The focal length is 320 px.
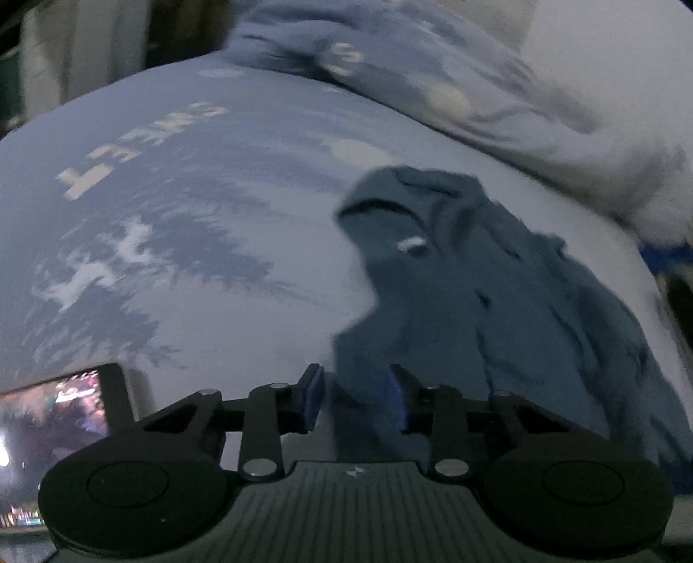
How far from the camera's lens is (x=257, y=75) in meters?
0.516

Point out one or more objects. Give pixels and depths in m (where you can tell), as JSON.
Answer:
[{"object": "bunched blue duvet", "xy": [433, 87], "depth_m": 0.505}, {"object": "dark blue shirt", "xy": [489, 285], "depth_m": 0.238}, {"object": "blue printed bedsheet", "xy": [182, 182], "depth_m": 0.233}, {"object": "lit phone", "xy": [52, 415]}]

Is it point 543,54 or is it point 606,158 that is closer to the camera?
point 606,158

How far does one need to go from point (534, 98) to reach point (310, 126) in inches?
26.39

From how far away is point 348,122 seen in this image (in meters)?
0.436

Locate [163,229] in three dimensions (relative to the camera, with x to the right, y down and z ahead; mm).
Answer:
(-132, -48, 193)

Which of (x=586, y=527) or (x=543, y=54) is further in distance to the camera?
(x=543, y=54)

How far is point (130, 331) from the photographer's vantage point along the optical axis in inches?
5.62

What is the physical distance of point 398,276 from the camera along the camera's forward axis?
0.707ft

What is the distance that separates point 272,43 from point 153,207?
56.2cm

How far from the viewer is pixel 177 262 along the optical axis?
0.181 m

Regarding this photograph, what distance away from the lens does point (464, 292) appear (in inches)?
8.72

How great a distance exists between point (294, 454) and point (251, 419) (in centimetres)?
6.2

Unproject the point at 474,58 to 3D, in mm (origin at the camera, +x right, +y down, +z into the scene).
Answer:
(291, -591, 602)

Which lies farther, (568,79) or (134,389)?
(568,79)

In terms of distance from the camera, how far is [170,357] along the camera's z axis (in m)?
0.143

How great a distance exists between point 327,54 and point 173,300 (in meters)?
0.593

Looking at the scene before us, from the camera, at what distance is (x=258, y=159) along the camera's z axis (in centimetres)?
29.0
